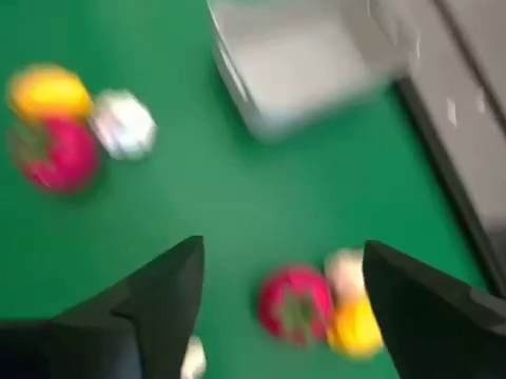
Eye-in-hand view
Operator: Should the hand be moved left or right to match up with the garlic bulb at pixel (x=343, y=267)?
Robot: right
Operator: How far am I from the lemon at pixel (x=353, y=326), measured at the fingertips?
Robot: 25.6 cm
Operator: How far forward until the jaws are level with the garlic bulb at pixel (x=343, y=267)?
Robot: 19.7 cm
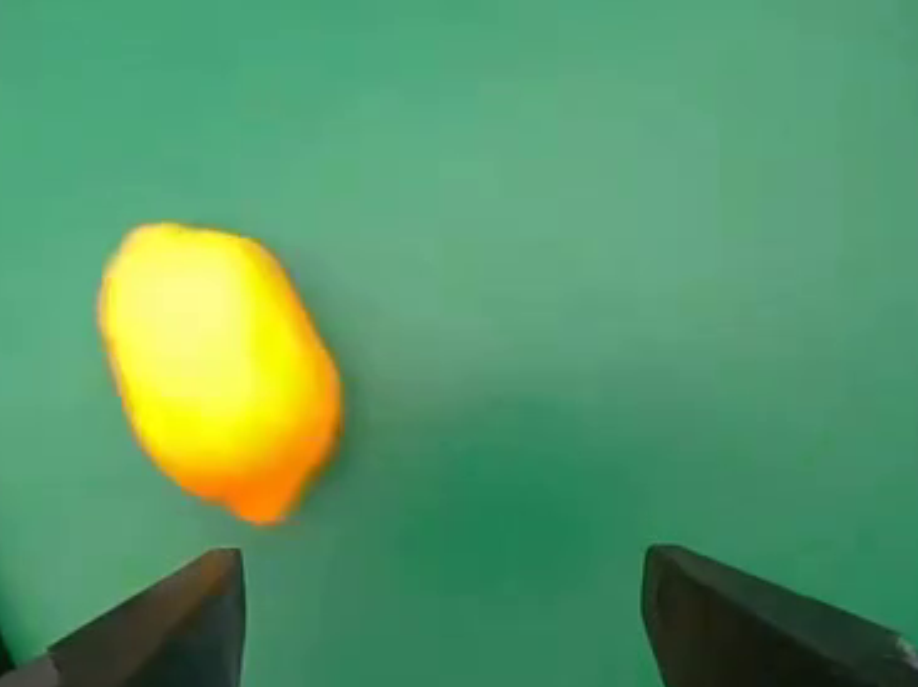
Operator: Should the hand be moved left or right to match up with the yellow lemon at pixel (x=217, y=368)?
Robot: left
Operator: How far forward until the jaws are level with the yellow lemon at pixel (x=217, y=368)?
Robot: 8.5 cm
